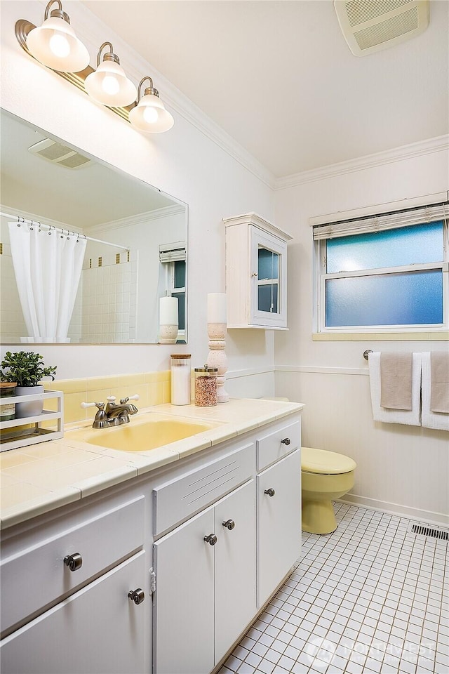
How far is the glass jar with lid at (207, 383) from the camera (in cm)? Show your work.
Opposite edges: (206, 365), (206, 407)
Real size ~ 20.5 cm
Size in the image = 407 - 365 = 42 px
Focal length ~ 380 px
Distance = focal length * real size / size in the image = 380 * 20.5 / 42 = 185.5 cm
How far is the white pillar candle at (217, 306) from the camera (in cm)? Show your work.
Opposite edges: (216, 292), (216, 323)
Real size ~ 16.5 cm
Size in the image = 323 - 292 = 31 px
Distance = focal length * real size / size in the image = 380 * 16.5 / 31 = 202.3 cm
